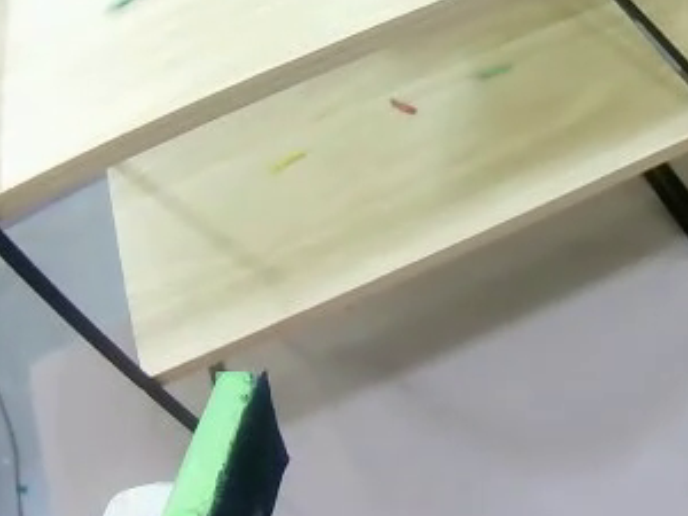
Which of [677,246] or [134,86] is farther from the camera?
[677,246]

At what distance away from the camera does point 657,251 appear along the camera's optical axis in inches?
24.67

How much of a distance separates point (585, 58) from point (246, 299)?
0.281 m

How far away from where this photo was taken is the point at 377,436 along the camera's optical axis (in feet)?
2.026

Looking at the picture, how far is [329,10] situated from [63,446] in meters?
0.484

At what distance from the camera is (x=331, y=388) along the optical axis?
64.9 centimetres

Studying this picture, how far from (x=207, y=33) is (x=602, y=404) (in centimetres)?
38.4

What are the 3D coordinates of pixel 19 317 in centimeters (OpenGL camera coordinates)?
(-65.4, -12.9, -159.4)

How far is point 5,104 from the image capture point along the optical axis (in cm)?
39.7

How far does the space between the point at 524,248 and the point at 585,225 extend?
0.055 meters

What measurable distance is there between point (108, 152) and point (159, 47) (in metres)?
0.059

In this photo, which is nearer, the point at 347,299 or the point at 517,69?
the point at 347,299

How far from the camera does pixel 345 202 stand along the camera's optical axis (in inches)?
21.13

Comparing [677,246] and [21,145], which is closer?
[21,145]

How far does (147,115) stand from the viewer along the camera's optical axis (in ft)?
1.193

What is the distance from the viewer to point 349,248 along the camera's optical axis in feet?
1.699

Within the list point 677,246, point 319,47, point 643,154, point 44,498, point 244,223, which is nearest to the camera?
point 319,47

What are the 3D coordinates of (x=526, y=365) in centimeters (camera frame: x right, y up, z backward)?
(13.5, -8.2, -61.2)

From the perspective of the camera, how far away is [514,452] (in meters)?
0.580

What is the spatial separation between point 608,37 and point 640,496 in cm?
32.6

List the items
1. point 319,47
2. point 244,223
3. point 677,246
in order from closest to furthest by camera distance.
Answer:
1. point 319,47
2. point 244,223
3. point 677,246

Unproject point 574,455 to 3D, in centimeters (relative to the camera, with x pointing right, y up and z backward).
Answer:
(15.9, -14.3, -56.7)

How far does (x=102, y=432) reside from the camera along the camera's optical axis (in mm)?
683
